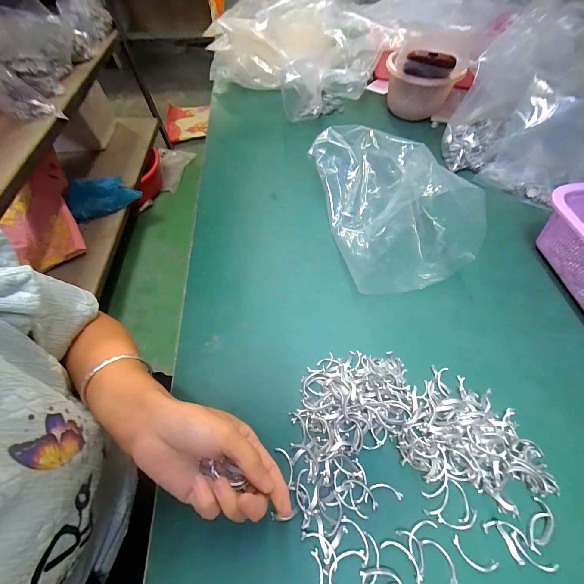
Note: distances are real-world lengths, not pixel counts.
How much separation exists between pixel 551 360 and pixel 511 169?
12.80 inches

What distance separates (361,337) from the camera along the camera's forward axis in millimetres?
338

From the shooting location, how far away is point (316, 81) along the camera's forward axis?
529 millimetres

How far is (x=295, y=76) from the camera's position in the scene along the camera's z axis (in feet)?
1.44

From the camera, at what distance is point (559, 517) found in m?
0.24

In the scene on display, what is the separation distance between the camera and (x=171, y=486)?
208 mm

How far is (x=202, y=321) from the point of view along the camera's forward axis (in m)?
0.34

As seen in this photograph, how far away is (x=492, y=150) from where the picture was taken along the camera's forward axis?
0.46 m

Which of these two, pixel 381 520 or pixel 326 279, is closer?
pixel 381 520

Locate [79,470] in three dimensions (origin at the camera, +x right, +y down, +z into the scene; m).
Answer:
(-0.167, 0.140, 0.210)

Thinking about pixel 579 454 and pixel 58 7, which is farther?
pixel 58 7

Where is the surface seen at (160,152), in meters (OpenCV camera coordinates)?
(-0.776, -0.824, 1.574)

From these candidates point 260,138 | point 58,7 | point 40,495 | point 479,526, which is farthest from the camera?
point 58,7

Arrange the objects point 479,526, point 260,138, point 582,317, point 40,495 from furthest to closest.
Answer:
point 260,138 → point 582,317 → point 479,526 → point 40,495

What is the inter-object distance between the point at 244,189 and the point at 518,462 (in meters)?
0.50

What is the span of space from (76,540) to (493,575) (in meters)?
0.34

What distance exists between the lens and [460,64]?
46.4 cm

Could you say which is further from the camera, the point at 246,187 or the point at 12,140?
the point at 12,140

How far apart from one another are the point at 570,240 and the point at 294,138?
45.5 cm

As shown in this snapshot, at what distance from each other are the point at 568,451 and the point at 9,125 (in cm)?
142.3

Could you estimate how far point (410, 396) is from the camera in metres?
0.28

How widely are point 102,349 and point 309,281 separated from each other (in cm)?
25.6

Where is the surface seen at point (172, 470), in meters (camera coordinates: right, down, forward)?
(-0.093, 0.138, 0.207)
